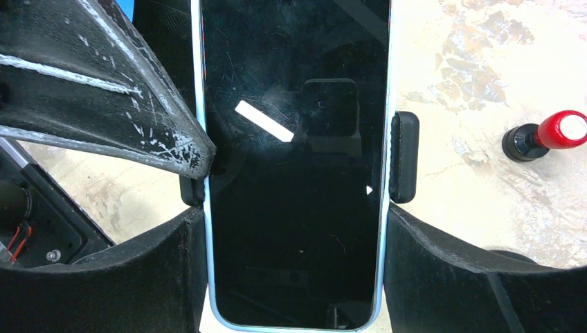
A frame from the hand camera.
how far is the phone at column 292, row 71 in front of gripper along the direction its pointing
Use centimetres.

1.7 centimetres.

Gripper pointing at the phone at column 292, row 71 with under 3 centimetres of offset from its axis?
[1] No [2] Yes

1

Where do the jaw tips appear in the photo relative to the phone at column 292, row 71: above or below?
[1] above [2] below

2

